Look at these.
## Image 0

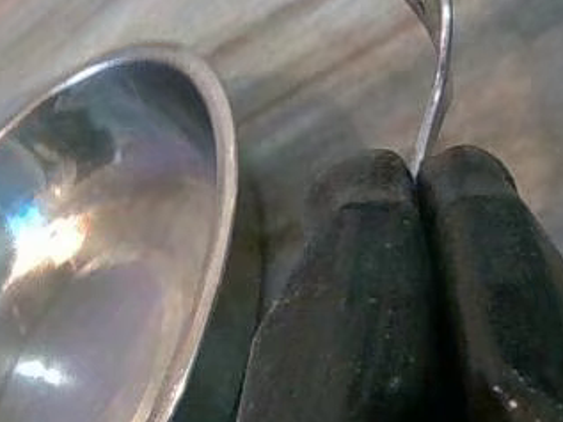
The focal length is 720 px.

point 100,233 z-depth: 0.221 m
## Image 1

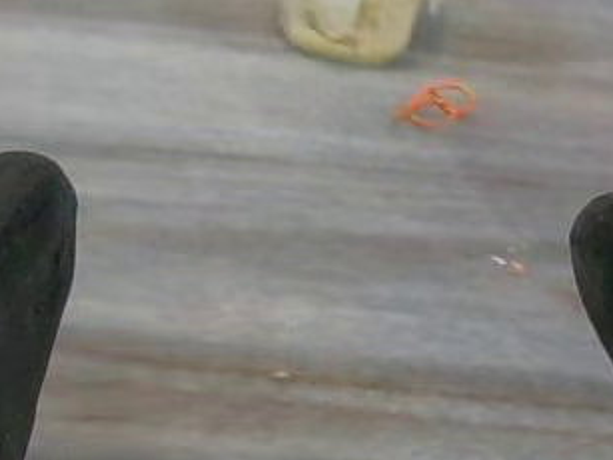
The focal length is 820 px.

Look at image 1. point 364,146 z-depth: 0.253 m
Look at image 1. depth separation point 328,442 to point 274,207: 0.057 m
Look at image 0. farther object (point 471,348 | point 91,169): Point 91,169
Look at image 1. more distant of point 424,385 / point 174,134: Point 174,134
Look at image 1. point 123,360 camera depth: 0.172 m
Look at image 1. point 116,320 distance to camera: 0.180 m
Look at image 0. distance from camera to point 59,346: 0.214 m
